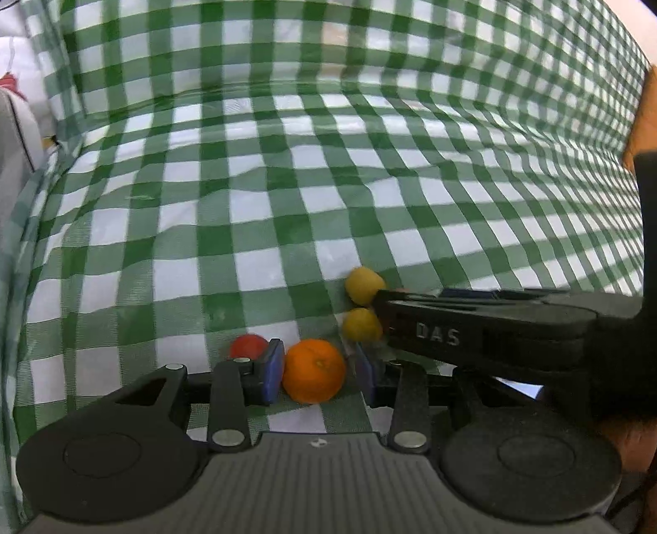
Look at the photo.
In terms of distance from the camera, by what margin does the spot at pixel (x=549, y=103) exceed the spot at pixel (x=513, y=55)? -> 8.2 cm.
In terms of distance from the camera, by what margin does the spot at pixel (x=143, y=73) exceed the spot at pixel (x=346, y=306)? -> 4.4 cm.
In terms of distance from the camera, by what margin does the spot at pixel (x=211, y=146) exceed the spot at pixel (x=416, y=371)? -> 18.2 cm.
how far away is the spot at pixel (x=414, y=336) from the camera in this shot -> 12.8 cm.
